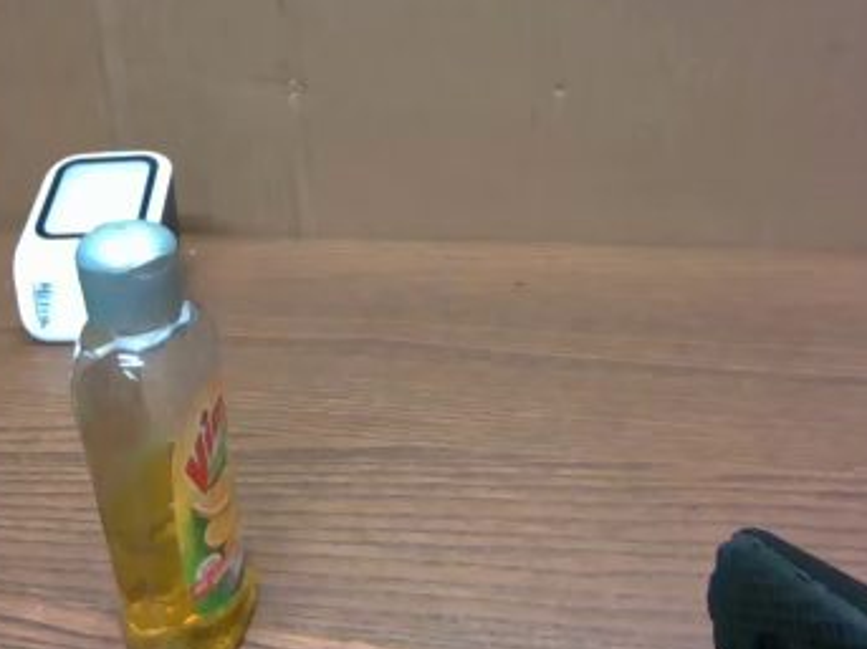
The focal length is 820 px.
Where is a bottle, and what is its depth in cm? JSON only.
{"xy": [145, 369], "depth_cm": 24.9}
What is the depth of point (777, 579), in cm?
8.2
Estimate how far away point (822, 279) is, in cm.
53.3
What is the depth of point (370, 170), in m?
0.621
